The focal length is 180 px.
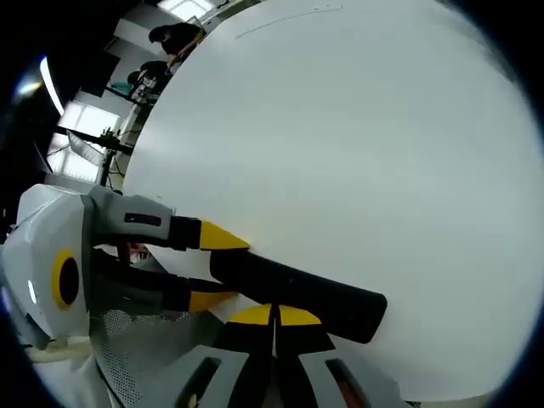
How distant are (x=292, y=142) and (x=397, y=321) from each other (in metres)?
0.171

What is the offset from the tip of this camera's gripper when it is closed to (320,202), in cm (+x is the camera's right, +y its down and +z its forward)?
(2.4, -6.7, 0.5)

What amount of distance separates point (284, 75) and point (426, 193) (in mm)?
206

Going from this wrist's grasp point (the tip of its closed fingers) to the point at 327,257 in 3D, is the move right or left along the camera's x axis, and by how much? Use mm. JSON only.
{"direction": "right", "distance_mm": 28}

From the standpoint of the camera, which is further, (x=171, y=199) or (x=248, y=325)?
(x=171, y=199)

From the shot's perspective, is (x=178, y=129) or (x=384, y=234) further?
(x=178, y=129)

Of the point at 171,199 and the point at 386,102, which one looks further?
the point at 171,199

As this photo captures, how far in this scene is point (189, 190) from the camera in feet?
0.739

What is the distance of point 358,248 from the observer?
11.3 cm

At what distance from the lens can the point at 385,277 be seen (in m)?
0.100

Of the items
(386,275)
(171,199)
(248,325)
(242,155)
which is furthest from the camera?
(171,199)

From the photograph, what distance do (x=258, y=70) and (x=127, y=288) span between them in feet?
0.999

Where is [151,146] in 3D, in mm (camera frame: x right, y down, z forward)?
(-328, -193, 374)

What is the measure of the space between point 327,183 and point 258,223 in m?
0.068

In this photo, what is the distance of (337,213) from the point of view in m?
0.125

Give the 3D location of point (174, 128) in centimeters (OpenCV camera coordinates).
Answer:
(-21.1, -19.1, 30.6)

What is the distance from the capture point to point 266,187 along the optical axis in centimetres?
16.0

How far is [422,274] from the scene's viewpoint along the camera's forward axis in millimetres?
86

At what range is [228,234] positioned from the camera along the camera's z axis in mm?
129

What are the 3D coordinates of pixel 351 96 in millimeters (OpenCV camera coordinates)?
(73, -114, 128)

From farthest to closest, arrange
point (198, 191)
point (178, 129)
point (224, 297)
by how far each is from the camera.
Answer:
point (178, 129), point (198, 191), point (224, 297)

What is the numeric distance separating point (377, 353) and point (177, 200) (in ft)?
0.972

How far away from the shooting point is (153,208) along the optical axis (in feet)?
0.301

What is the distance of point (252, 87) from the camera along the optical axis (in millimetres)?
199

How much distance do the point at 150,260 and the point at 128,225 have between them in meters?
0.222

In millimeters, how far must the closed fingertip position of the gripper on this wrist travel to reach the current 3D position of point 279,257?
29

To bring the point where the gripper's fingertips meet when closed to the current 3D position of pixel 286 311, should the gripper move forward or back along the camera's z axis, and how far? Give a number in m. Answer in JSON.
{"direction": "back", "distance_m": 0.035}
